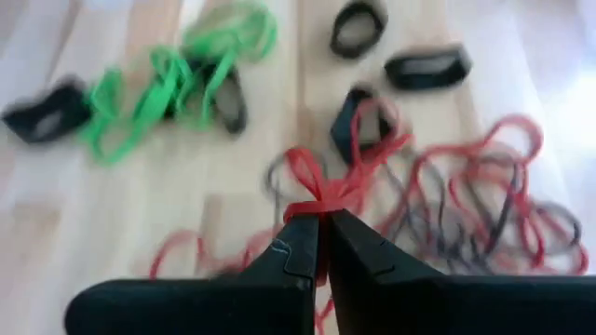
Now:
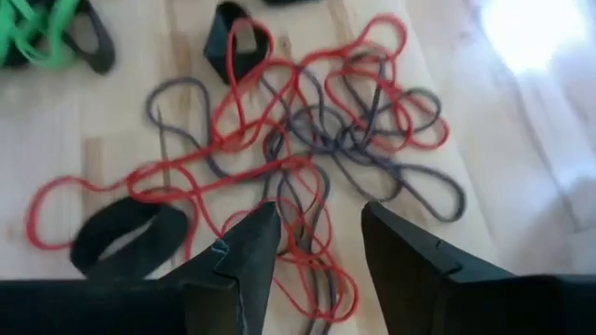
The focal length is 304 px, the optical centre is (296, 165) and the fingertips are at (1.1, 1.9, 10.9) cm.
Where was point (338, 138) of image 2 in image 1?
[457, 245]
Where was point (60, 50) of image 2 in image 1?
[207, 112]
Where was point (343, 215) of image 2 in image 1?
out of view
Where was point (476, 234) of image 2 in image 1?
out of view
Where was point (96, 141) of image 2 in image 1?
[217, 199]
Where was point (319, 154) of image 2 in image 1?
[434, 257]
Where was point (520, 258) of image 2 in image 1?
out of view
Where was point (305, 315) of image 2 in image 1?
out of view
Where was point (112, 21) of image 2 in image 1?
[249, 87]
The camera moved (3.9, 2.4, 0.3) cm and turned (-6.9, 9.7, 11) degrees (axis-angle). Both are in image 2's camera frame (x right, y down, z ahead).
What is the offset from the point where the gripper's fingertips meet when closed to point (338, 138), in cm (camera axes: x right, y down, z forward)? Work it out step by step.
In image 1: (457, 245)
Lens distortion: small
Corrected for the turn = (457, 245) rotated by (6.9, -9.7, -11) degrees = (402, 178)
Shift in x = 402 - 338 = 64 px
Pixels from centre = 402 - 296 = 106 px
Depth = (focal length * move right - pixels from centre * move ahead) / shift = (304 * 3.9 - 106 * 0.3) / 64 = (1185.6 - 31.8) / 64 = 1153.8 / 64 = 18.0 cm
Right of the camera = (x - centre x) * depth / focal length = (338 - 296) * 18.0 / 304 = 2.5 cm
Down from the camera = (y - centre y) * depth / focal length = (138 - 165) * 18.0 / 304 = -1.6 cm
From the fingertips = (right, down, depth) - fingertips = (2.5, -1.6, 18.0) - (1.1, 1.9, 10.9) = (1.4, -3.5, 7.1) cm
Between the fingers? no
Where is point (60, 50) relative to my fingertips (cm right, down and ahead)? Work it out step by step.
In image 1: (207, 112)
Lens distortion: small
Corrected for the turn = (207, 112) rotated by (6.9, -9.7, -11) degrees = (131, 93)
Shift in x = 131 - 60 = 71 px
Pixels from centre = 131 - 296 = -165 px
Depth = (focal length * move right - pixels from centre * move ahead) / shift = (304 * 3.9 - (-165) * 0.3) / 71 = (1185.6 - (-49.5)) / 71 = 1235.1 / 71 = 17.4 cm
Right of the camera ≈ -13.7 cm
Down from the camera ≈ -6.7 cm
From the fingertips = (right, down, depth) - fingertips = (-13.7, -6.7, 17.4) - (1.1, 1.9, 10.9) = (-14.8, -8.6, 6.5) cm
Between the fingers? no
